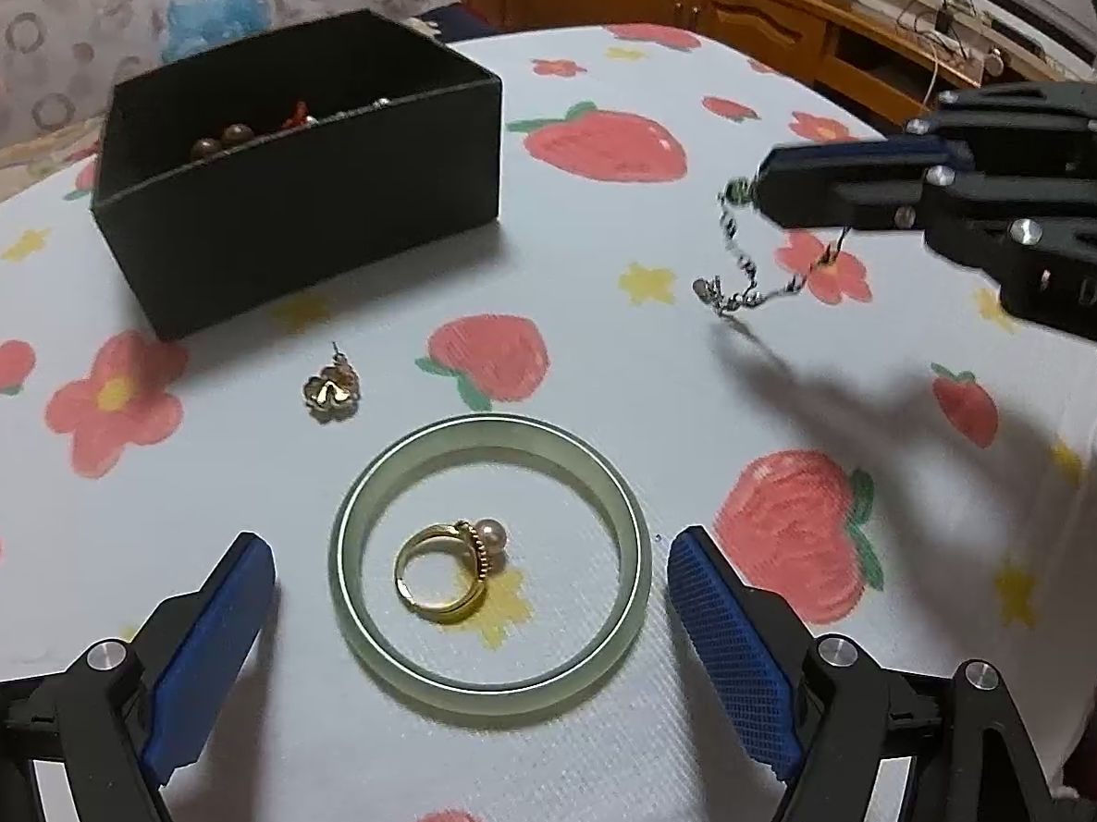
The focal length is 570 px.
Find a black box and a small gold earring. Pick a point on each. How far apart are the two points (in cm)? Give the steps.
Black box: at (208, 238), depth ~ 14.8 cm
Small gold earring: at (332, 396), depth ~ 15.1 cm
Gap in the image plane ~ 6.0 cm
Depth gap = 15.1 - 14.8 = 0.3 cm
Straight-line distance = sqrt(gap in the image plane**2 + depth gap**2) = sqrt(6.0**2 + 0.3**2) = 6.0 cm
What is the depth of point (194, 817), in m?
0.084
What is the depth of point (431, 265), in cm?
18.8
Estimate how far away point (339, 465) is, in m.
0.140
